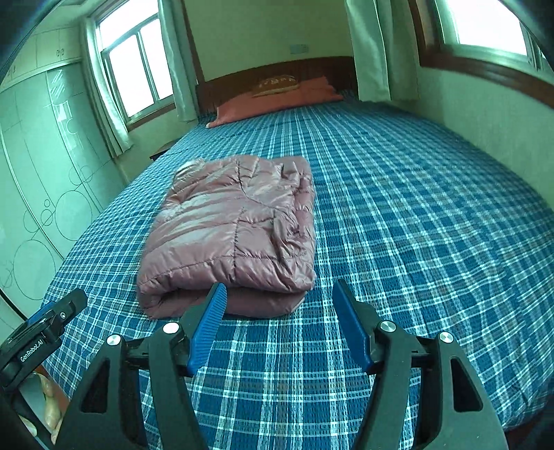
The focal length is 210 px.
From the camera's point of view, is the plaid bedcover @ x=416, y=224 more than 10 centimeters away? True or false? True.
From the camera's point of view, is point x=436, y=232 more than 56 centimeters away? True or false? False.
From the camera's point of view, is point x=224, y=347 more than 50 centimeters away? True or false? False.
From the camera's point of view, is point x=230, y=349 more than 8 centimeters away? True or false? True.
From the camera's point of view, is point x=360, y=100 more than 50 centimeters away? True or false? True.
